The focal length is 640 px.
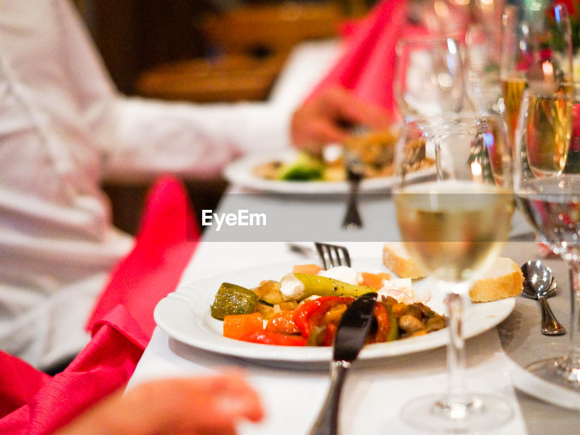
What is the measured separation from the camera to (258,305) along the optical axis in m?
0.53

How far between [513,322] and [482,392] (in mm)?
120

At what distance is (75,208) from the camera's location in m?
1.26

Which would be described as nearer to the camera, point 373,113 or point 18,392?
point 18,392

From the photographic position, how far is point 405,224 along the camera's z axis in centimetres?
42

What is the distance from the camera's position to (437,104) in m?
1.23

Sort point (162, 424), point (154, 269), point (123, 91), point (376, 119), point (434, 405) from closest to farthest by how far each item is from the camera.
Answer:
1. point (162, 424)
2. point (434, 405)
3. point (154, 269)
4. point (376, 119)
5. point (123, 91)

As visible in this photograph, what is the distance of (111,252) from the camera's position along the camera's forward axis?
128cm

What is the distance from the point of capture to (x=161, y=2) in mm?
4613

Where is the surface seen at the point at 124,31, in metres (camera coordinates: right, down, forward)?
(-1.03, -1.16, 3.96)

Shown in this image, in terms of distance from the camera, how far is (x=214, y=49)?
5814 mm

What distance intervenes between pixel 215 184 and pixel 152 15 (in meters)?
2.63

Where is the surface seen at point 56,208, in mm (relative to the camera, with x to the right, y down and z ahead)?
(-441, -17, 1196)

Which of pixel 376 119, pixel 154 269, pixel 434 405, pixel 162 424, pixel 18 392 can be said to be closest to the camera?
pixel 162 424

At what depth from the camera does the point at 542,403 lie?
408mm

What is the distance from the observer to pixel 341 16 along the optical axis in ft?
16.2

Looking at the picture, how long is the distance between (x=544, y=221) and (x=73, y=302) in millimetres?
913

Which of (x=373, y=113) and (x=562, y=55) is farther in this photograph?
(x=373, y=113)

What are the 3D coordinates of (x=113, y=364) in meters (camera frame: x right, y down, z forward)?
(-0.15, 0.13, 0.56)

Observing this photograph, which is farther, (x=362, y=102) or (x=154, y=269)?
(x=362, y=102)

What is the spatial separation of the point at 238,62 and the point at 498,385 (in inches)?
134

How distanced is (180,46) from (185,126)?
3.66m

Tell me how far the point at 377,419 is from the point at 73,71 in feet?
4.30
